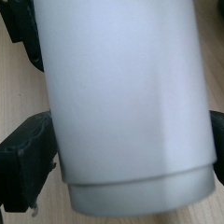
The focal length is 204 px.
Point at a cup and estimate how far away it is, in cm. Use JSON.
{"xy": [125, 93], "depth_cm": 6.6}
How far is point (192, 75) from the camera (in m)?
0.072
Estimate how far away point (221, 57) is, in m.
0.181
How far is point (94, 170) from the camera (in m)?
0.069
